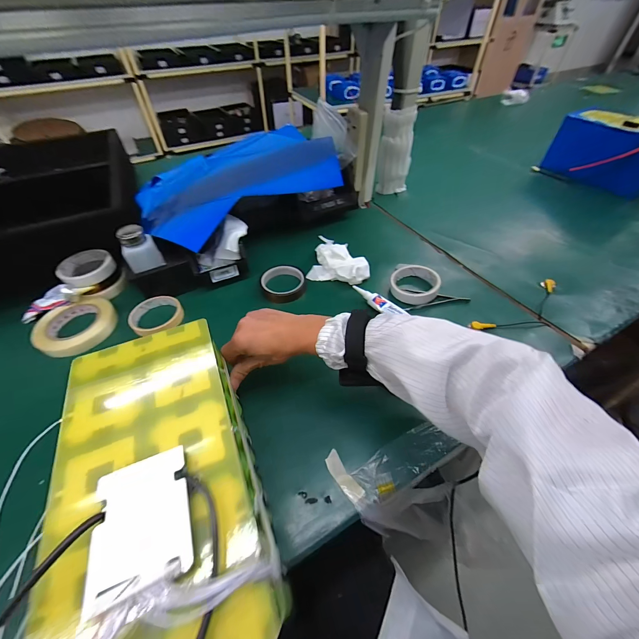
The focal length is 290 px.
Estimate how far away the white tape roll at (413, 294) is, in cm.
55.5
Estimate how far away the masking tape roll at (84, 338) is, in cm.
52.4
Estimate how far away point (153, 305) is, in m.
0.517
